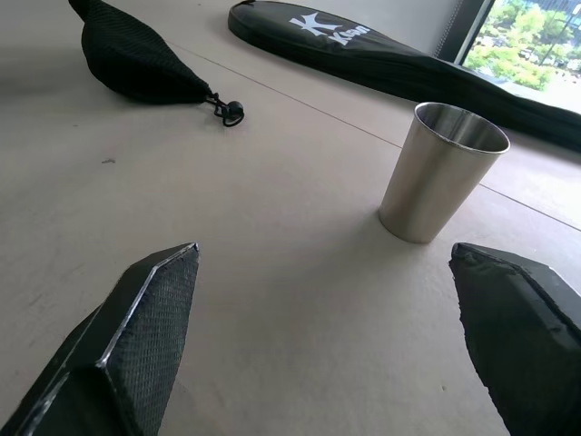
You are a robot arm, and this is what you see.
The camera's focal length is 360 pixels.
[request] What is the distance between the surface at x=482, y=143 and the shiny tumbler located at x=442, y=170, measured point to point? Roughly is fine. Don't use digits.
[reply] two inches
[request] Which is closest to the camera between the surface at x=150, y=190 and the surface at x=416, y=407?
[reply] the surface at x=416, y=407
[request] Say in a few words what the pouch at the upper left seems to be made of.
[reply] Black mesh fabric
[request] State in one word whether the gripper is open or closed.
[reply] Open
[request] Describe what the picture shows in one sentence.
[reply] Two dark gripper fingers are spread above a pale surface with a silver cup, a black mesh pouch and a long black case on it, near a window with greenery outside.
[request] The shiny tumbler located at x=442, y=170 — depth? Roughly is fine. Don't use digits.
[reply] eight inches
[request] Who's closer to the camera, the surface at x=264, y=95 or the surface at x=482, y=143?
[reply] the surface at x=482, y=143
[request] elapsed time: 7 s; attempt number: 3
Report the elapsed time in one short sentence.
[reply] The elapsed time is 7 seconds.
